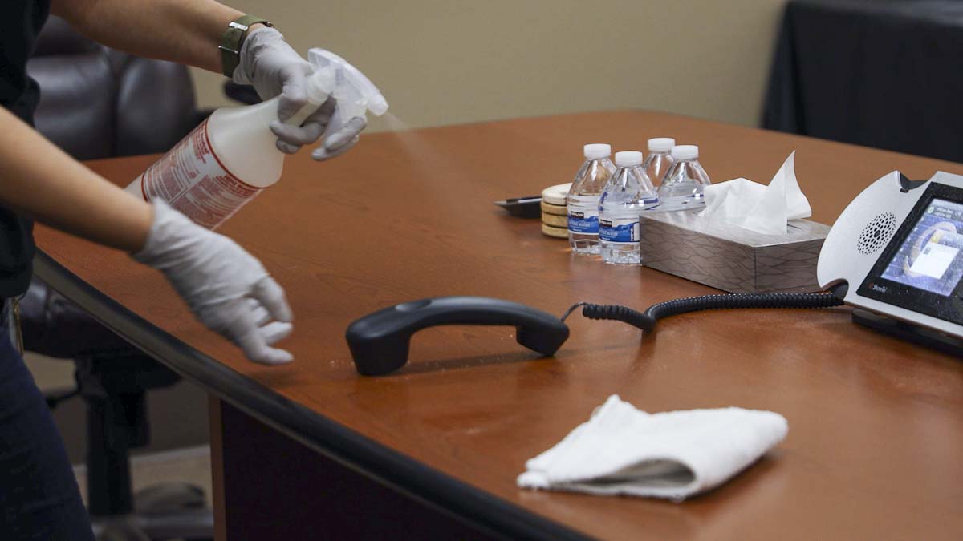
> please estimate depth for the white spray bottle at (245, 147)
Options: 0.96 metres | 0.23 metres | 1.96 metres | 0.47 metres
1.96 metres
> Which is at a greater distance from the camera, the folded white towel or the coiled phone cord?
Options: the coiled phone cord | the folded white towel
the coiled phone cord
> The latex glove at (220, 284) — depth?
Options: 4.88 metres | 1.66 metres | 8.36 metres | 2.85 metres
1.66 metres
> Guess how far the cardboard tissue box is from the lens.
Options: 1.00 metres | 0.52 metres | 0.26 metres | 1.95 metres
1.95 metres
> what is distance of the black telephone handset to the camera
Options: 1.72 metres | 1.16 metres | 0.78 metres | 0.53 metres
1.72 metres
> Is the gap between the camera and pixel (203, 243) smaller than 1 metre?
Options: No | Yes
No
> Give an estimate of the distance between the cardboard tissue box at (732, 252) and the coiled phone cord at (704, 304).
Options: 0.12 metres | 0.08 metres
0.08 metres
